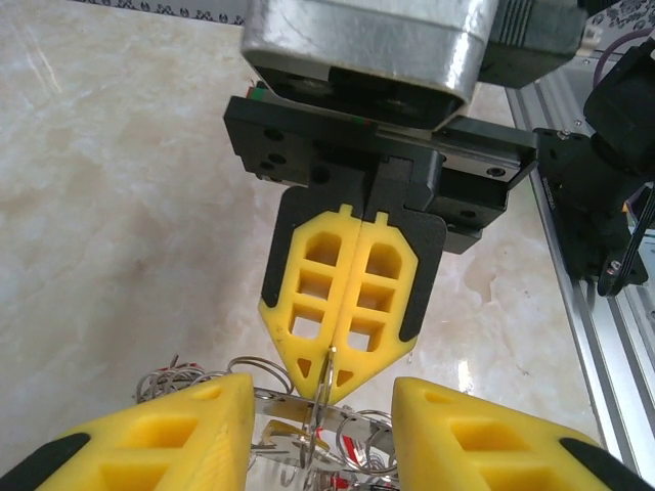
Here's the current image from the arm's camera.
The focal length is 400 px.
how far the point at (624,166) from the point at (293,99)
(in millimetres) Approximately 360 millimetres
Please give distance of the point at (312,214) from the point at (304,190). (in millimetres) Approximately 8 millimetres
Say which is more distant from the camera: the point at (467,421) or the point at (304,190). The point at (304,190)
Report the depth value at the point at (624,166). (in millimetres) Approximately 343 millimetres
Could you check which is nearer to the camera, the point at (293,99) or the point at (601,425)? The point at (293,99)
